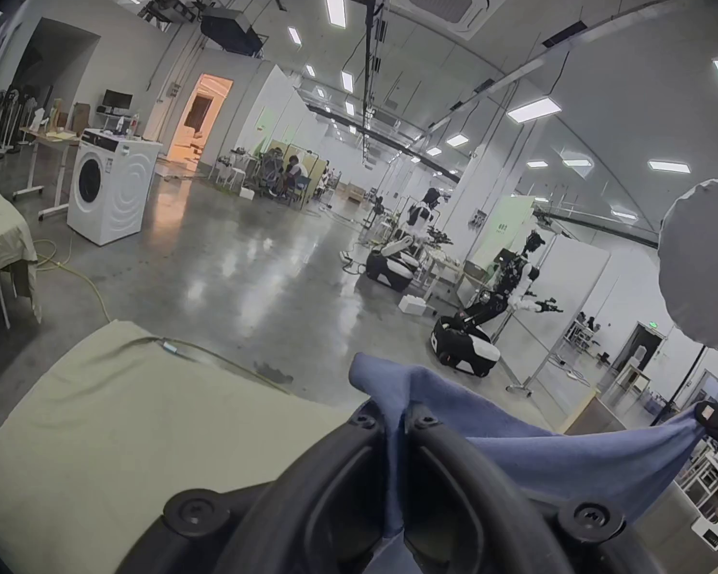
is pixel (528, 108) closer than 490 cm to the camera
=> Yes.
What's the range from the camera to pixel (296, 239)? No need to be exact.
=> About 422 cm.
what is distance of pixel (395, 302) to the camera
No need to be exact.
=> About 351 cm.
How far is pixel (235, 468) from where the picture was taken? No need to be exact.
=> About 52 cm.
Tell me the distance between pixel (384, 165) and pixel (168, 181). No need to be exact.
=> About 548 cm.
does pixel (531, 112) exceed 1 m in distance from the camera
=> Yes.
